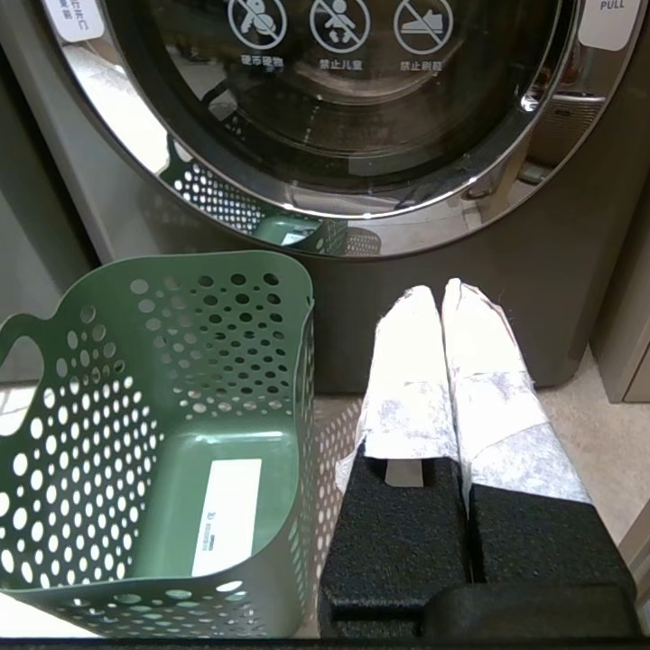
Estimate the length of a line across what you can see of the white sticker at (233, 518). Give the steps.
True span: about 7.1 cm
Edge pixels: (202, 514), (254, 521)
Apparent span = sqrt((254 - 202)^2 + (521 - 514)^2) = 52 px
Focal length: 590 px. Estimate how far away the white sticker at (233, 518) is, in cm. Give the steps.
Distance = focal length * true span / apparent span = 590 * 7.1 / 52 = 80.6 cm
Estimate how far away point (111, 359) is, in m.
0.699
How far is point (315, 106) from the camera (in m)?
0.574
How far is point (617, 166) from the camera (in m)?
0.633
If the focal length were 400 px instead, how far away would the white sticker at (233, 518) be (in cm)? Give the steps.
Distance = focal length * true span / apparent span = 400 * 7.1 / 52 = 54.6 cm
